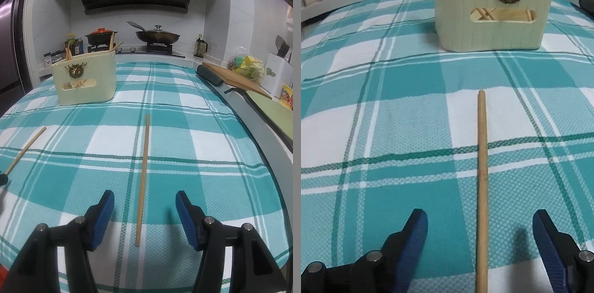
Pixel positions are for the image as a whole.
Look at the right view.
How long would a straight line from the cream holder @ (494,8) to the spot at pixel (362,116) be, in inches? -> 8.2 inches
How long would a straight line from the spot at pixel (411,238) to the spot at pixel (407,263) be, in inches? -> 0.5 inches
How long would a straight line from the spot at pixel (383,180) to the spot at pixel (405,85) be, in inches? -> 4.8 inches
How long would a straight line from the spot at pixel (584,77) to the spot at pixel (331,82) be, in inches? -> 13.8 inches
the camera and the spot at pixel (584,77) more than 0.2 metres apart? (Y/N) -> Y
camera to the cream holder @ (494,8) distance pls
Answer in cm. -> 23.3 centimetres
